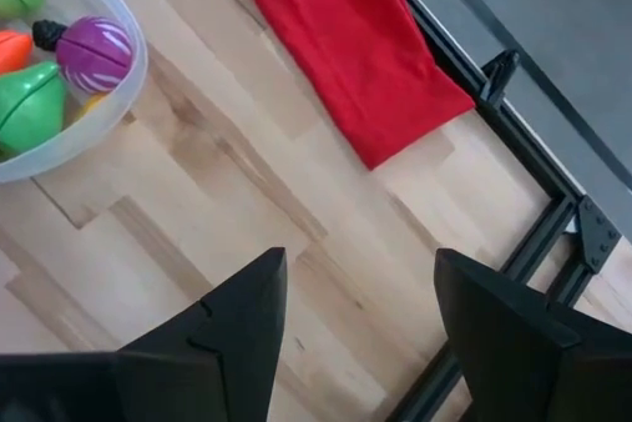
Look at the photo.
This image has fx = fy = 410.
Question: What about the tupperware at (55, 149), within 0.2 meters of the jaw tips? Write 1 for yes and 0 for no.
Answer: 0

